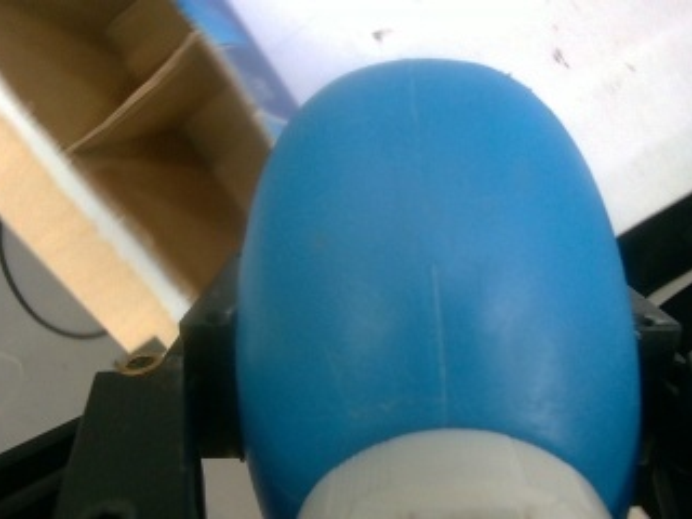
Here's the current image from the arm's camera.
How long would a straight line from the point at (314, 187) to the point at (329, 394) be? Give it in cm. A rough figure will do. Reply in plain English. -> As the crow flies, the point at (314, 187) to the point at (329, 394) is 3 cm.
Which one's further back, the point at (329, 394) or the point at (576, 100)? Reply in plain English. -> Given the point at (329, 394) and the point at (576, 100), the farther one from the lens is the point at (576, 100).
Find out if the point at (254, 182) is farther than 54 cm from the camera
(Y/N) -> N
is the point at (314, 187) nearer to camera compared to the point at (628, 258)
(Y/N) -> Y
What's the distance to the point at (463, 331) from the camera position? Give it in cm. A rough figure will do. Reply in plain English. -> From the lens, the point at (463, 331) is about 6 cm away.
Given 2.6 cm, is the point at (448, 459) nearer the camera than that? (Y/N) -> N
